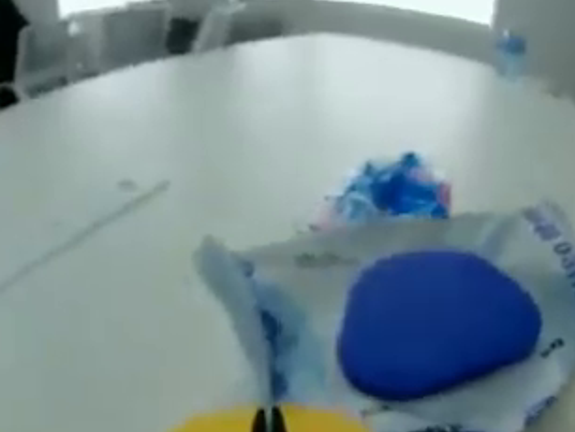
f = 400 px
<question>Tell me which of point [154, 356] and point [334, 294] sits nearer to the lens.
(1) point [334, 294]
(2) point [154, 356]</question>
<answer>1</answer>
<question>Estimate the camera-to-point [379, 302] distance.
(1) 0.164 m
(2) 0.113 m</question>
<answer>1</answer>
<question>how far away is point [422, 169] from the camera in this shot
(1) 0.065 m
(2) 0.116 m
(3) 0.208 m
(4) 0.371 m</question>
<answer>4</answer>
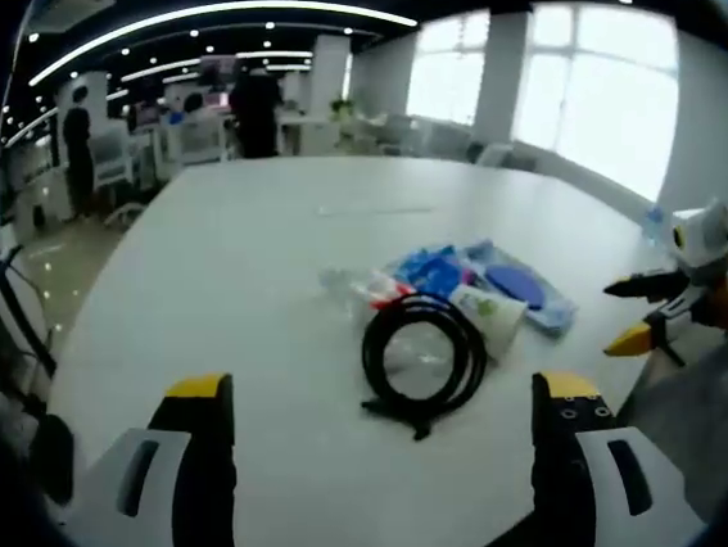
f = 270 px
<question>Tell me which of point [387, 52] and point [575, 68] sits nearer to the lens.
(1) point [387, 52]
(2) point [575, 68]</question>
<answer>2</answer>
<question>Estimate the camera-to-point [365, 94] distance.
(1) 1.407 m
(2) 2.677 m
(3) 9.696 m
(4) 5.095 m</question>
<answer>4</answer>
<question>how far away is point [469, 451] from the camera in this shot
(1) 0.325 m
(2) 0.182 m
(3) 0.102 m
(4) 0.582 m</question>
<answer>2</answer>
